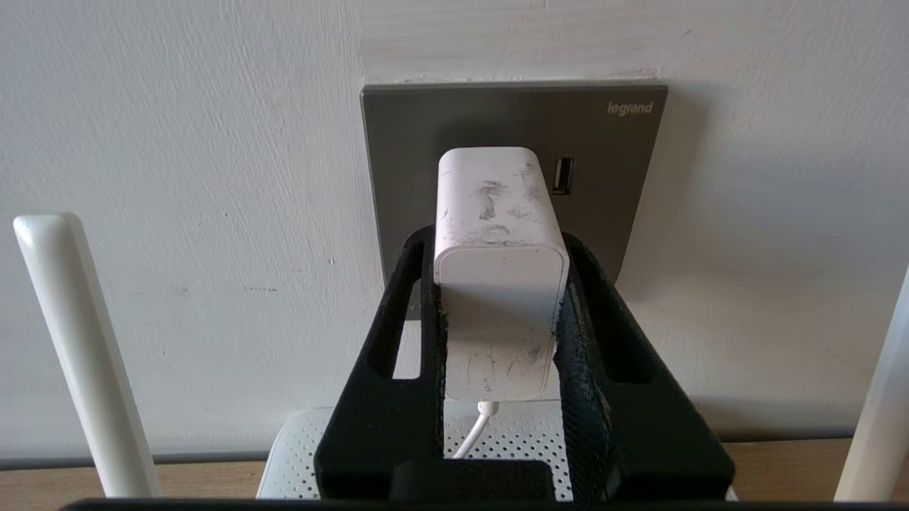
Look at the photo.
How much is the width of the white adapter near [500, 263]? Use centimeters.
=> 3.1 centimetres.
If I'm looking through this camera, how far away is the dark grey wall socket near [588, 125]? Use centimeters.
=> 14.3 centimetres.
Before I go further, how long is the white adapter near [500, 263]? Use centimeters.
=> 7.4 centimetres.
